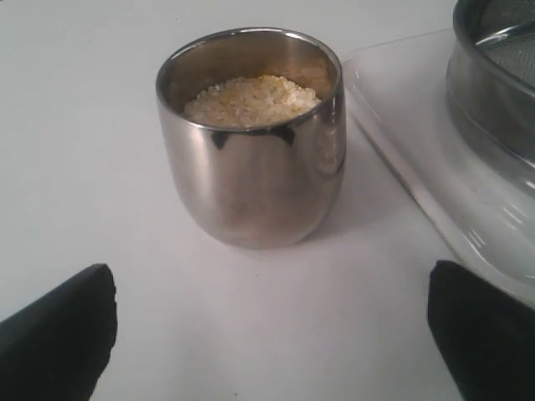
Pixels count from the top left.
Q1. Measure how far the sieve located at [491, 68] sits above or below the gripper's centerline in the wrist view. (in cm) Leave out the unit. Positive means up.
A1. 5.4

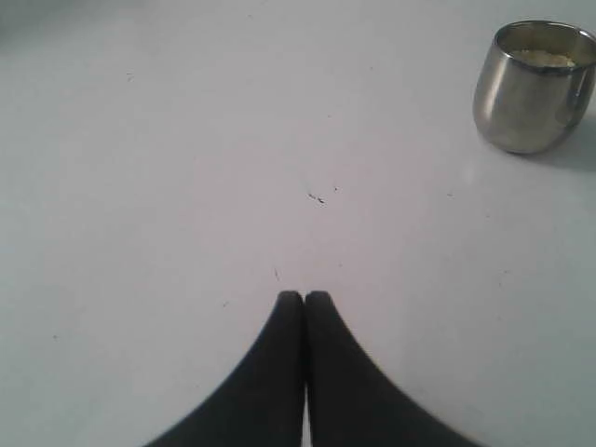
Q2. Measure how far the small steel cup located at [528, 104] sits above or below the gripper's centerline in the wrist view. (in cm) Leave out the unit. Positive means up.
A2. 2.6

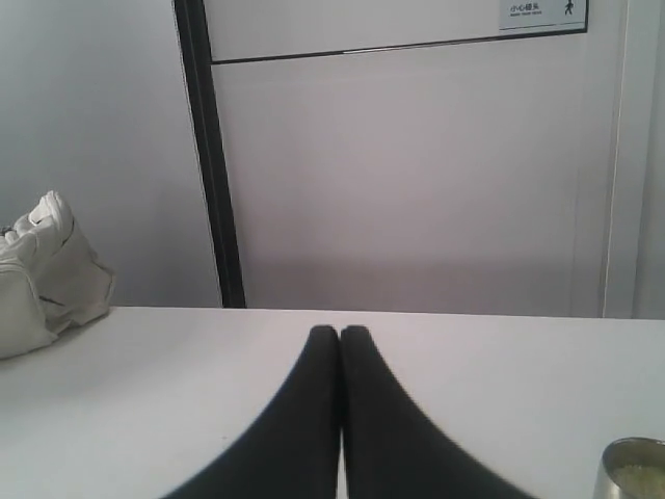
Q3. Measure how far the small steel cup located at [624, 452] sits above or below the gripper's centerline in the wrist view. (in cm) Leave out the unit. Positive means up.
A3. -20.3

